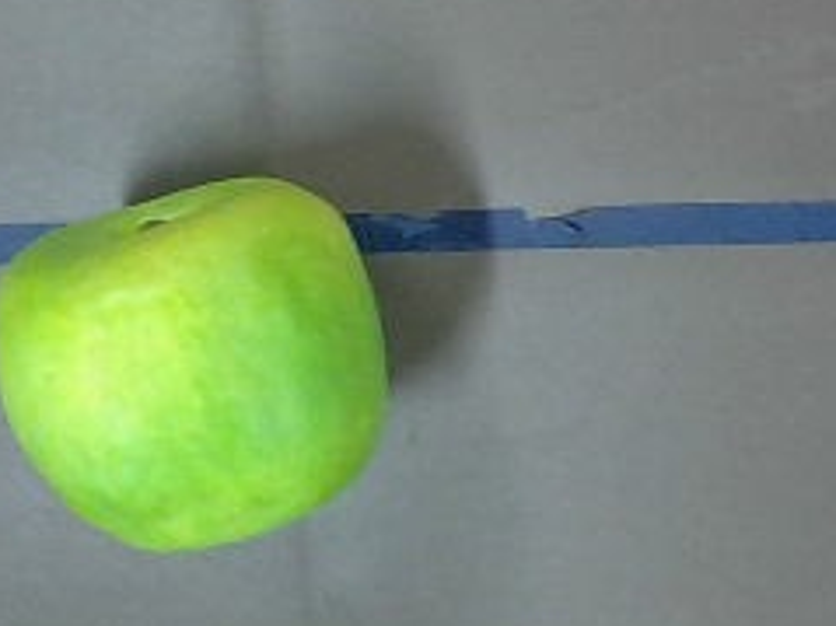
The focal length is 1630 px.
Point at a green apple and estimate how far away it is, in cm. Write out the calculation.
Location: (187, 337)
Edges: (10, 419), (375, 321)
Size in the image = √((375 − 10)² + (419 − 321)²) = 378 px
Actual size ≈ 7.6 cm
Distance = focal length × actual size ÷ size in the image = 1630 × 7.6 ÷ 378 = 32.8 cm
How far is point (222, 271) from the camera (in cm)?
32.6
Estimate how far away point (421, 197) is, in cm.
38.1
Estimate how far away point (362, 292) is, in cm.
34.6
